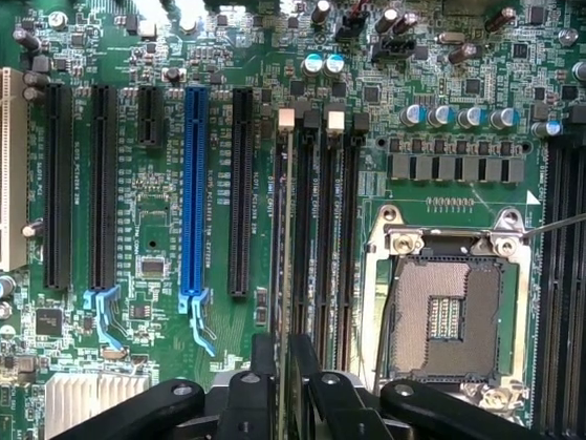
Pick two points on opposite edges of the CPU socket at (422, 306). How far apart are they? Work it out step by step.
Real span ≈ 7.9 cm
Edge pixels: (359, 304), (527, 310)
Span in pixels = √((527 - 359)² + (310 - 304)²) = 168 px
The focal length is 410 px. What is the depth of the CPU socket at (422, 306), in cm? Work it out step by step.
Depth = focal length × real span / span in pixels = 410 × 7.9 / 168 = 19.3 cm
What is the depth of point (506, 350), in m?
0.190
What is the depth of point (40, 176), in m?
0.186
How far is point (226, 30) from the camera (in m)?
0.185
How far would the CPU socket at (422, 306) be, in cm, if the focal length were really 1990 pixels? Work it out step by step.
Depth = focal length × real span / span in pixels = 1990 × 7.9 / 168 = 93.6 cm
